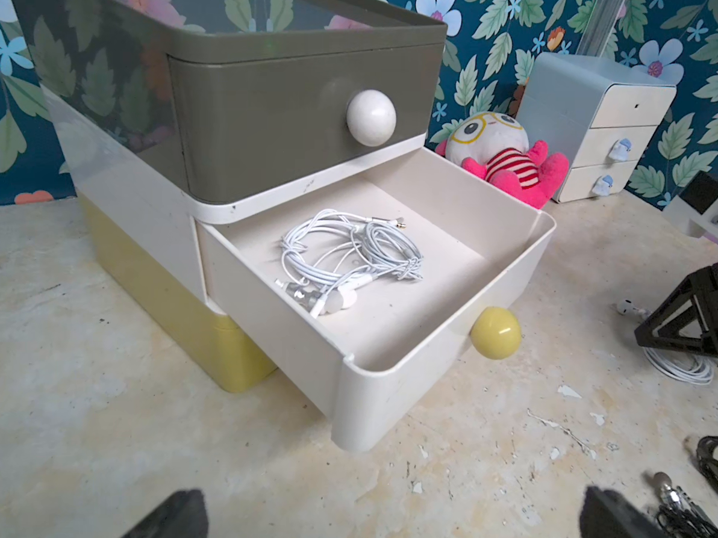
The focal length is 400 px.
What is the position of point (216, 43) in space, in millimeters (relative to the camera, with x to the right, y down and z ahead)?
(-55, -84, 170)

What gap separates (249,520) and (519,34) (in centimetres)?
73.0

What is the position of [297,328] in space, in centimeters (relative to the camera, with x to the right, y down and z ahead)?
(-2.7, 2.6, 18.9)

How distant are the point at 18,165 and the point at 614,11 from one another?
89.4 cm

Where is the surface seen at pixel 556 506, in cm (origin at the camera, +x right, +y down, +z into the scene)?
(13.4, 15.1, 25.6)

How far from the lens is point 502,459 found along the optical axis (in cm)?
27.9

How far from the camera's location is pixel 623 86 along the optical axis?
502 millimetres

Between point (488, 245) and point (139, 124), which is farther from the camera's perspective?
point (488, 245)

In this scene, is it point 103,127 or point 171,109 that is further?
point 103,127

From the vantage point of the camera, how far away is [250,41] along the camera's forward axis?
0.178m

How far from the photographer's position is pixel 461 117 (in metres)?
0.682

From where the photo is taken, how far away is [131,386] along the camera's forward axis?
0.982 ft

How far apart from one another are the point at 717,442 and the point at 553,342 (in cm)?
14.4

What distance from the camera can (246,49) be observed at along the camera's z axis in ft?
0.585

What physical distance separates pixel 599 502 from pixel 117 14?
239 millimetres

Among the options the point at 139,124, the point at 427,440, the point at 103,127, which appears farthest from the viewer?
the point at 427,440

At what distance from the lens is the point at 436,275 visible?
28.1 cm

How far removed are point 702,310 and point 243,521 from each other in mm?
349

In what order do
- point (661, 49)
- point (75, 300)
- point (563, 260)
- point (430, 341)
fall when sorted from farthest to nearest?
point (661, 49) > point (563, 260) > point (75, 300) > point (430, 341)

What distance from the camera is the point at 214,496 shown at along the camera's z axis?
247 millimetres

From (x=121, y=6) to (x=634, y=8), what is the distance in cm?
80.8

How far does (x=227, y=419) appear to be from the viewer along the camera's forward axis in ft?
0.936

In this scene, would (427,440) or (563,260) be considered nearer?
(427,440)
